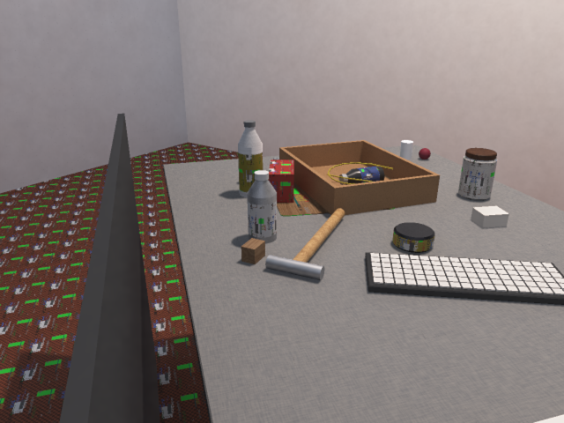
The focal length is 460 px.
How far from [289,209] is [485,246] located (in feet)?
1.512

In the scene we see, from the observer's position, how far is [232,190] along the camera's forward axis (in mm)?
1308

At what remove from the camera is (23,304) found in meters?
2.231

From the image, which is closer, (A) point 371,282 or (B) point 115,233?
(B) point 115,233

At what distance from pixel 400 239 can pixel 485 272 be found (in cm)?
17.8

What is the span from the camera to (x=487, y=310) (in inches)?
30.38

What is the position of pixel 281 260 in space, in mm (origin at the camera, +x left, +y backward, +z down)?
(1, -878, 92)

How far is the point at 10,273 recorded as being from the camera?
2.501 m

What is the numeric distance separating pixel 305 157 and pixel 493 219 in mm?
616

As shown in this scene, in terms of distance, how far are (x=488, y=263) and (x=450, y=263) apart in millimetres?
74

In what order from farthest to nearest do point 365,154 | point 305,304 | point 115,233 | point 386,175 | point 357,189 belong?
1. point 365,154
2. point 386,175
3. point 357,189
4. point 305,304
5. point 115,233

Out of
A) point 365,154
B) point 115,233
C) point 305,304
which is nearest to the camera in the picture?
point 115,233

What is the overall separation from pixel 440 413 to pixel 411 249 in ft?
1.409

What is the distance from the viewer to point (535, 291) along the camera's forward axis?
0.795 metres

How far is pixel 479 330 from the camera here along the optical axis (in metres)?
0.723

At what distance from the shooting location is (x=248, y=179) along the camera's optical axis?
1237 mm

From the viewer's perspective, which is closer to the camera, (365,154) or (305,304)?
(305,304)

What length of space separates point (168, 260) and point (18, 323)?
80.4 cm

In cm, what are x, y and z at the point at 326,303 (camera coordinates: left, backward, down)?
(-7.6, -79.0, 15.7)

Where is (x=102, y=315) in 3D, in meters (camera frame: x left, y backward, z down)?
(0.186, -0.481, 0.107)

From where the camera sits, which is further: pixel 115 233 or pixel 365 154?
pixel 365 154

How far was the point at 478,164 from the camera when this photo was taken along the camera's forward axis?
3.939ft

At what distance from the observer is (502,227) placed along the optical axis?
3.539 ft
